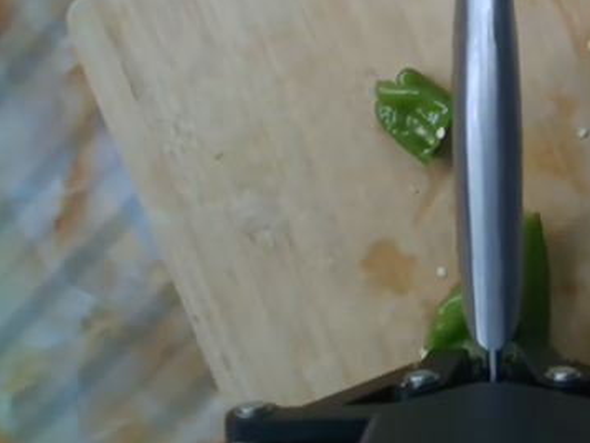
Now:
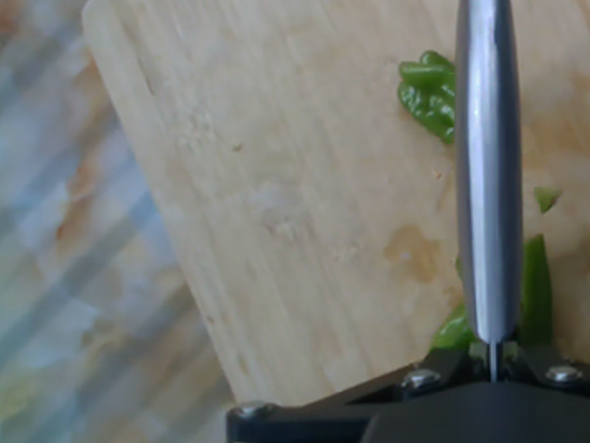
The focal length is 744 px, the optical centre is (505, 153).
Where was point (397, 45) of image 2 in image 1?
[377, 59]
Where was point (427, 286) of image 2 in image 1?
[403, 299]
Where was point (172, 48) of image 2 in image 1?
[155, 54]
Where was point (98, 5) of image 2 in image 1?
[82, 8]
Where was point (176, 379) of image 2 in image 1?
[168, 367]
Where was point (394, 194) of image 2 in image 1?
[372, 208]
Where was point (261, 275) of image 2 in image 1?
[244, 280]
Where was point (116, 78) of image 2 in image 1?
[102, 82]
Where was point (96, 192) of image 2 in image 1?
[90, 188]
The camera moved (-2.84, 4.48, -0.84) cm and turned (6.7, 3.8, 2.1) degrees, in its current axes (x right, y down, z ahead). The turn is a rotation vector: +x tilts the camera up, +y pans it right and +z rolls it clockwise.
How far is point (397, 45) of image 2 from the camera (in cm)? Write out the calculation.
Match in image 1: (377, 59)
Lens distortion: small
Without the rotation = (377, 59) rotated by (-6.7, -3.8, -2.1) degrees = (325, 151)
Shift in y = 151 - 45 = 106 px
Pixels from centre = 151 - 153 = -2 px
Depth = (focal length * move down - pixels from centre * move ahead) / shift = (744 * 4.48 - (-2) * (-0.84)) / 106 = (3333.12 - 1.68) / 106 = 3331.44 / 106 = 31.4 cm
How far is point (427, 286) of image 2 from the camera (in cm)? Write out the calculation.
Match in image 1: (403, 299)
Lens distortion: small
Without the rotation = (403, 299) rotated by (-6.7, -3.8, -2.1) degrees = (355, 399)
Shift in y = 399 - 286 = 113 px
Pixels from centre = 399 - 153 = 246 px
Depth = (focal length * move down - pixels from centre * move ahead) / shift = (744 * 4.48 - 246 * (-0.84)) / 113 = (3333.12 - (-206.64)) / 113 = 3539.76 / 113 = 31.3 cm
